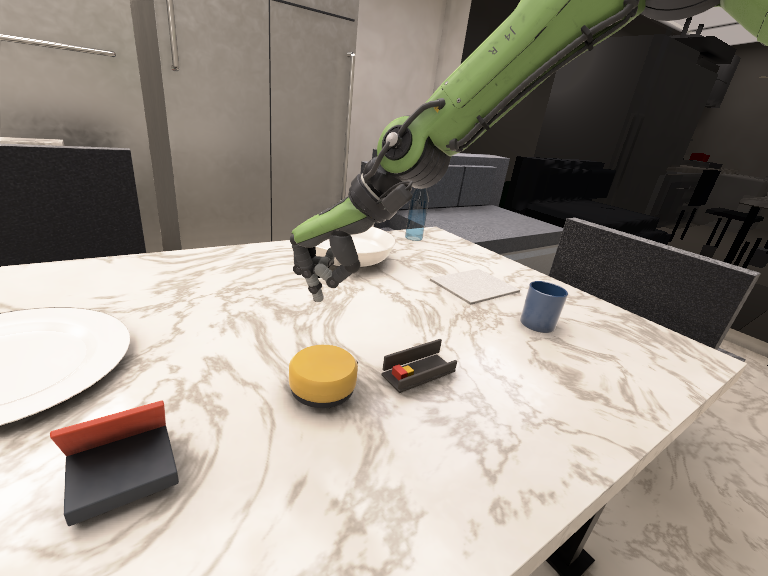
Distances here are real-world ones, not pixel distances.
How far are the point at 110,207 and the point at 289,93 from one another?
3.862ft

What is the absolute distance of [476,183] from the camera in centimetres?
325.7

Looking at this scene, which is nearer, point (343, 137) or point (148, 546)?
point (148, 546)

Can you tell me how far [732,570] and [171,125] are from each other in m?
2.85

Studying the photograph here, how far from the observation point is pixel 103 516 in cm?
40.8

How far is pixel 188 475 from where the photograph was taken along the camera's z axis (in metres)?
0.46

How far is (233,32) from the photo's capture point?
1929 millimetres

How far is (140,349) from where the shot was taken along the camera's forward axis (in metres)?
0.67

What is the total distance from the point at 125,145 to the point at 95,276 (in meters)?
1.33

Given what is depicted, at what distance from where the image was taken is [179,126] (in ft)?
6.43

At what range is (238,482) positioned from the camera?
461 millimetres

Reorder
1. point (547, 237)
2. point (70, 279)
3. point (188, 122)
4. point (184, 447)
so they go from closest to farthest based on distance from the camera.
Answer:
point (184, 447), point (70, 279), point (188, 122), point (547, 237)

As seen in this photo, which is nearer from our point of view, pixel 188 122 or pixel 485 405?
pixel 485 405

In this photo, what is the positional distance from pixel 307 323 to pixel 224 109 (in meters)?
1.74

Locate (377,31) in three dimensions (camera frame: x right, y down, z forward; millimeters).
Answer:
(-66, -2607, 3928)

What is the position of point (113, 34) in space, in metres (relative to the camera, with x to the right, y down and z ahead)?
(-1.185, -1.111, 1.694)

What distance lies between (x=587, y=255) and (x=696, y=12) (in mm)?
949

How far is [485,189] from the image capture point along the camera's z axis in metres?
3.35

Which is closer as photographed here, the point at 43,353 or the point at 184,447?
the point at 184,447

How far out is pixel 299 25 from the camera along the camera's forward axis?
6.832 feet

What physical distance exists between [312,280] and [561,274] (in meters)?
1.02

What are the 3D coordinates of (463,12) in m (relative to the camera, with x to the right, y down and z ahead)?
(0.836, -2.896, 4.063)

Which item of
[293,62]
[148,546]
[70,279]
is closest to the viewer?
[148,546]
